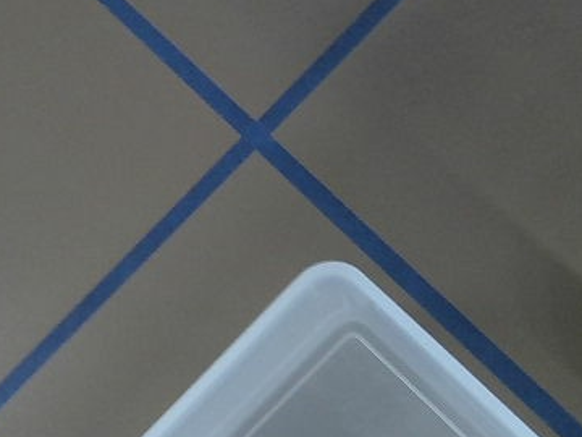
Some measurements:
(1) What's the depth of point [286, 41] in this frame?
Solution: Around 37.2cm
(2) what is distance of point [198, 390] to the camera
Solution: Around 30.6cm
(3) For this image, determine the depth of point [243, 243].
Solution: Around 35.0cm
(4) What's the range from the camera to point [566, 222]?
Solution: Around 33.6cm
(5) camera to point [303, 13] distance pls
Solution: Around 37.4cm
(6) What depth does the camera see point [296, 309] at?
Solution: Around 32.4cm
